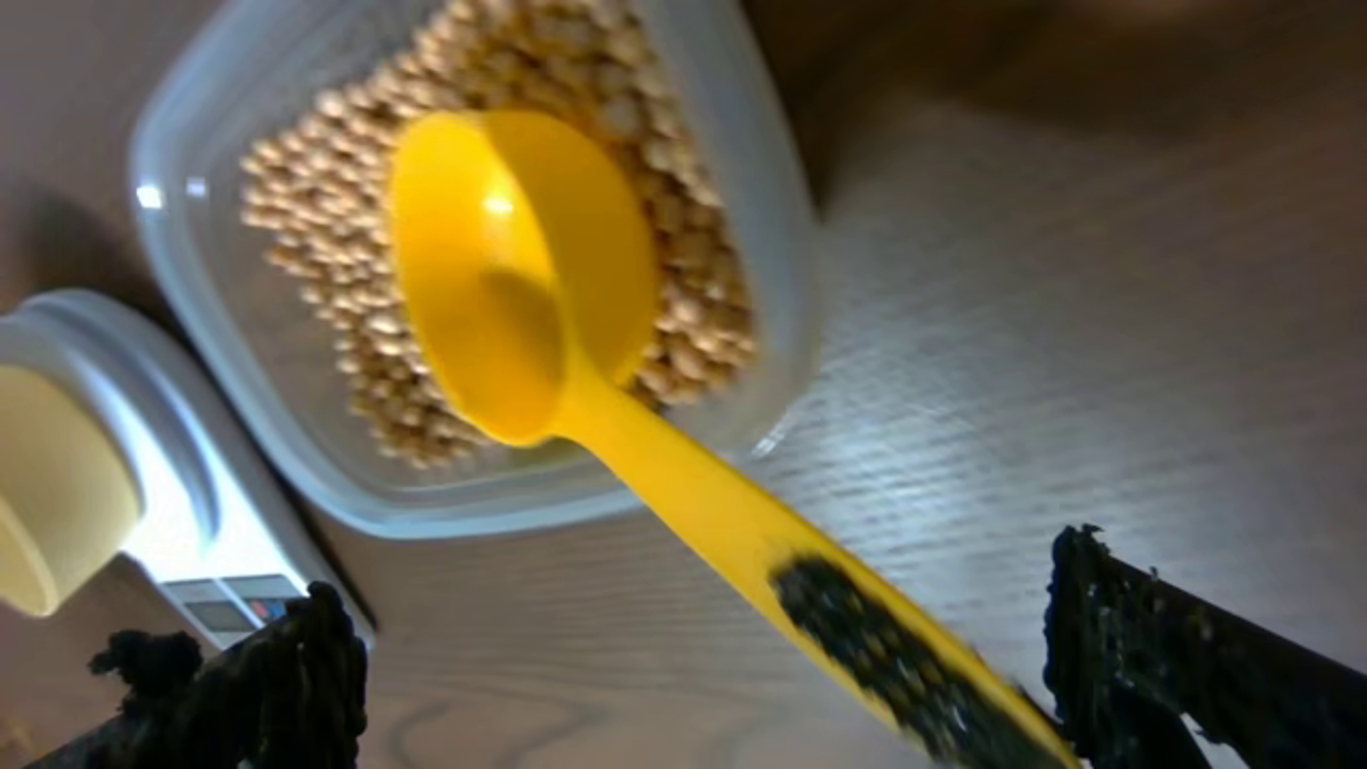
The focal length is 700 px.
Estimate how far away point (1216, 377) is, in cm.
15.1
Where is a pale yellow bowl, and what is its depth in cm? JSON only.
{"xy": [69, 488], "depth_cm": 28.8}
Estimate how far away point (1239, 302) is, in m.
0.144
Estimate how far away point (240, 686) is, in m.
0.071
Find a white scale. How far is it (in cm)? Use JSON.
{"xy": [221, 545], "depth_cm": 34.6}
